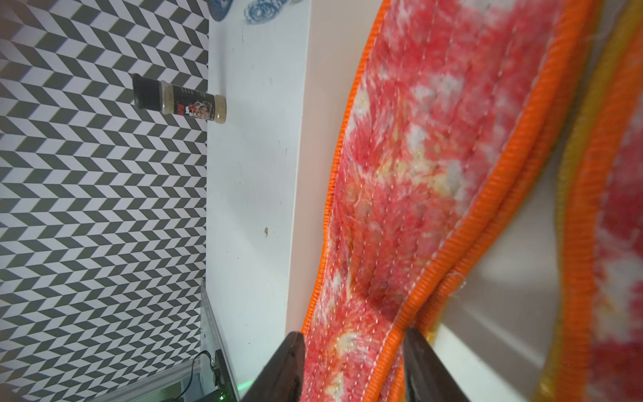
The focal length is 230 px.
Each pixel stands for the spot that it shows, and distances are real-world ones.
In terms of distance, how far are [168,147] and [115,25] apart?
0.19 m

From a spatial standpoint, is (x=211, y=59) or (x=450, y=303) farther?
(x=211, y=59)

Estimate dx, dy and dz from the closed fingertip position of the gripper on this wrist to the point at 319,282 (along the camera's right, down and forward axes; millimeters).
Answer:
(-10, -12, 31)

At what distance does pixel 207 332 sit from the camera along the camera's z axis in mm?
574

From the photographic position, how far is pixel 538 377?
78 millimetres

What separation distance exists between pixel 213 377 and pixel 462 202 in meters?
0.62

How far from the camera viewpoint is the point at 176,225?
0.54 metres

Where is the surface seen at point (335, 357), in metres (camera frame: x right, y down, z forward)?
(0.000, 0.073, 0.118)

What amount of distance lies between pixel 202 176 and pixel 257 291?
363 mm

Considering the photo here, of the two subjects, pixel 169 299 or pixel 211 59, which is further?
pixel 169 299

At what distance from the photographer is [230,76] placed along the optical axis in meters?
0.32

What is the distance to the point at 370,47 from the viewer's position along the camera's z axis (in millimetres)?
92

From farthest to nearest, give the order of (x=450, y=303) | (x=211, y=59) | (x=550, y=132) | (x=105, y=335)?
(x=105, y=335), (x=211, y=59), (x=450, y=303), (x=550, y=132)

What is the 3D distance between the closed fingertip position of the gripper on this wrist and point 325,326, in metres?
0.03

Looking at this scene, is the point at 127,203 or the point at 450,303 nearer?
the point at 450,303

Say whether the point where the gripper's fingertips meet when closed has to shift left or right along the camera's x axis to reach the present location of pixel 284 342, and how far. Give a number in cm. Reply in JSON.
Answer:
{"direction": "left", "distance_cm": 1.9}

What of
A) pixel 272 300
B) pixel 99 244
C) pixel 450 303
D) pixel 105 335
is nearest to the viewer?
pixel 450 303

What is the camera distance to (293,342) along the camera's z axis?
0.08 m

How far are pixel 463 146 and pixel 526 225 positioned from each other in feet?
0.11

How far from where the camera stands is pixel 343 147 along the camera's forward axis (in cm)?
10.6

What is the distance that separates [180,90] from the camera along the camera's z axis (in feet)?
1.00

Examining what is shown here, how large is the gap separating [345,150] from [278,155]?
141 millimetres

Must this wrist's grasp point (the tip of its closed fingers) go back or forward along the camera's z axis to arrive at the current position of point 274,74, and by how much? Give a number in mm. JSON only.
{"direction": "forward", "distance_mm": 130}

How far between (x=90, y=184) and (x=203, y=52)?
1.041 ft

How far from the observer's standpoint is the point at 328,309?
0.12 metres

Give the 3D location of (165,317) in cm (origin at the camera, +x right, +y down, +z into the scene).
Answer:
(-45.8, 27.1, 60.0)

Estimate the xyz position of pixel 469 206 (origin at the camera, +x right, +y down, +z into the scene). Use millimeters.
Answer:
(45, -1, 75)
